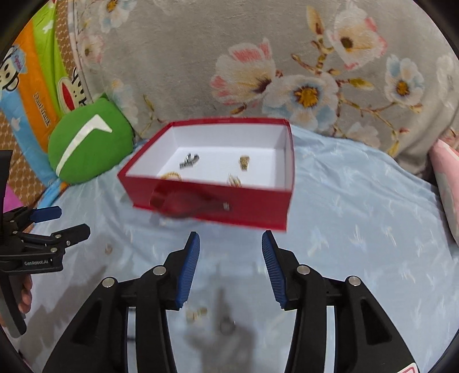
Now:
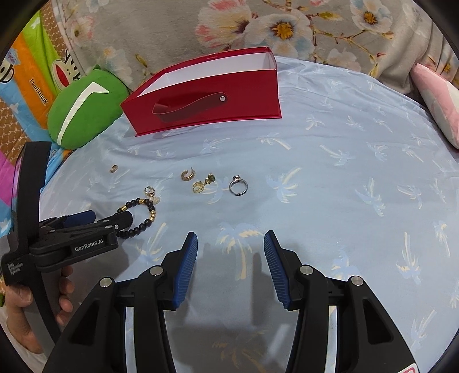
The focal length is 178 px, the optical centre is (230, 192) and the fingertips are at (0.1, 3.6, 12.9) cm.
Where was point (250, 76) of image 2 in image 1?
[259, 193]
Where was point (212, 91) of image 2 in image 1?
[216, 198]
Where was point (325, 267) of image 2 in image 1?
out of view
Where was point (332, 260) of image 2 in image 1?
out of view
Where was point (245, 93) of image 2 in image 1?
[252, 207]
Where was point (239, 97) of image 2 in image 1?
[245, 207]
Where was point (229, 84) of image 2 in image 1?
[236, 195]
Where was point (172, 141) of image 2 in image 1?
[168, 238]
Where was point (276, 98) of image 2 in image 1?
[284, 215]
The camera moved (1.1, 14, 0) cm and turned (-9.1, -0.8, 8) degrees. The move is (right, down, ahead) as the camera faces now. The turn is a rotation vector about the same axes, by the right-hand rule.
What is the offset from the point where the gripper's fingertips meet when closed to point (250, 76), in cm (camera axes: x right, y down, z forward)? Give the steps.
Match in image 1: (259, 193)
Lens distortion: too large to triangulate
Depth ≈ 23.6 cm
Right of the camera ≈ 3.1 cm
Down from the camera ≈ -18.3 cm
From the fingertips = (right, down, depth) − fingertips = (3.1, -18.3, 23.6) − (0.1, 3.6, 12.9) = (3.0, -21.9, 10.7) cm
Would the fingertips close on that exact spot? no
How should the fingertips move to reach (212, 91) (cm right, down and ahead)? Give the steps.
Match in image 1: (216, 198)
Lens distortion: too large to triangulate
Depth ≈ 26.8 cm
Right of the camera ≈ -3.1 cm
Down from the camera ≈ -17.2 cm
From the fingertips = (right, down, depth) − fingertips = (-3.1, -17.2, 26.8) − (0.1, 3.6, 12.9) = (-3.2, -20.8, 13.9) cm
Would the fingertips close on that exact spot? no
